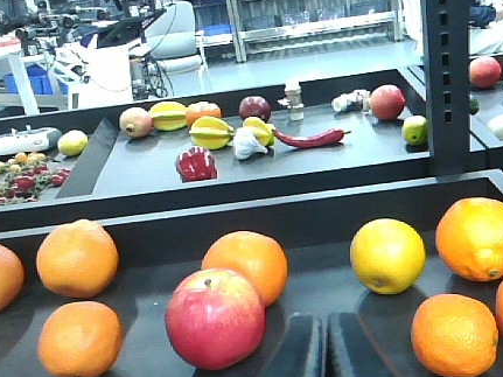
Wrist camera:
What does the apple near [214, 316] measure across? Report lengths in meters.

0.09m

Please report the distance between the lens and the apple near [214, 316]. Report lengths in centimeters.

53cm

